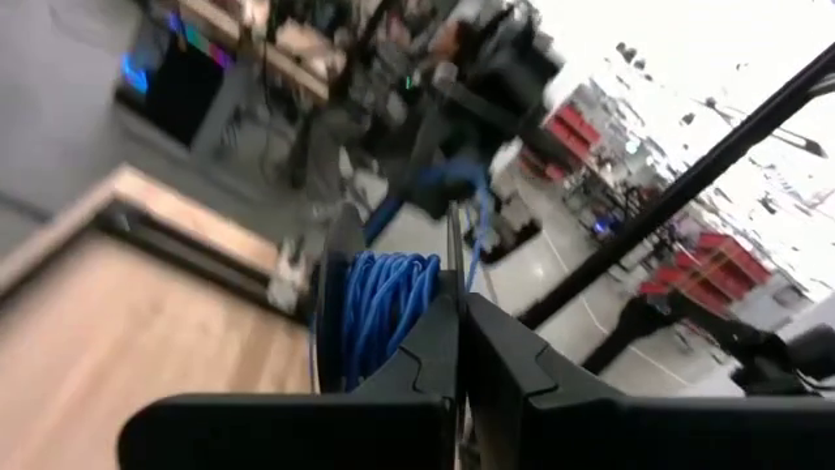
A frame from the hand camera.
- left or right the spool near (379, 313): Left
